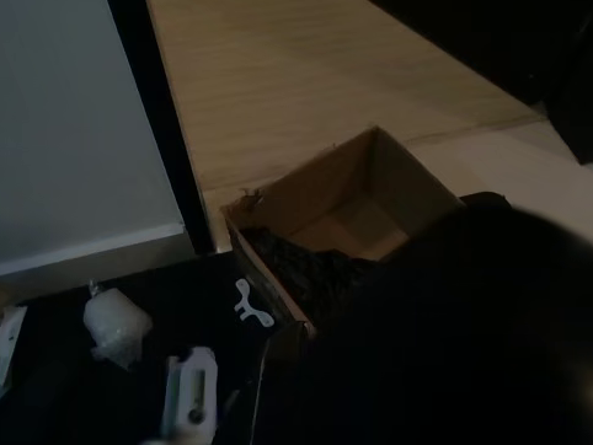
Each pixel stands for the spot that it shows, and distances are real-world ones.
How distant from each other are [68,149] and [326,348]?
516mm

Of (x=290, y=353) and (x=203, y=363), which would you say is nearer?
(x=290, y=353)

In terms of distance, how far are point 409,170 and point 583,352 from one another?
0.628 meters

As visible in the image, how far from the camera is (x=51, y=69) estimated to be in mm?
451

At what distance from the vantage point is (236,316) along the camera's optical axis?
0.678 m

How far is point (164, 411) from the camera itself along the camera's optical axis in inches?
23.84

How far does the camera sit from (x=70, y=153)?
1.745 feet

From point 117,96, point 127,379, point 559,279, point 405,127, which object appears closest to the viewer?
point 559,279

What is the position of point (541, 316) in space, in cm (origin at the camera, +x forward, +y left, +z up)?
(7.8, -4.0, -1.5)

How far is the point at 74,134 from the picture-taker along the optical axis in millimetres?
513

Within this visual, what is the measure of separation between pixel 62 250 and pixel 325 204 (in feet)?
1.217

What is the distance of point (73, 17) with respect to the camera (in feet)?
1.378

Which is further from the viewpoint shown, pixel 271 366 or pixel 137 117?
pixel 137 117

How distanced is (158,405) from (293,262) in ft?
0.805

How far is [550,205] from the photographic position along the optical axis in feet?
2.786

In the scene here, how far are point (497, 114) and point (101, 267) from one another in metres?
0.755

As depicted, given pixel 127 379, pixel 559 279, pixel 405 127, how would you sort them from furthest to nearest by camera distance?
1. pixel 405 127
2. pixel 127 379
3. pixel 559 279

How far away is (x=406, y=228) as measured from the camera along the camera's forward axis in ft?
2.491

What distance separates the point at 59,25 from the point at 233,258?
39.1cm

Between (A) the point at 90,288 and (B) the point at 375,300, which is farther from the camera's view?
(A) the point at 90,288

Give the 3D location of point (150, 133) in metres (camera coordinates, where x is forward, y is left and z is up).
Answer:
(0.541, 0.156, 0.095)

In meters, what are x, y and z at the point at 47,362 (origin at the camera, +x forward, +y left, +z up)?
(0.636, 0.318, -0.178)

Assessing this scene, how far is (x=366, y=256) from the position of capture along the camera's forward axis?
0.740 m
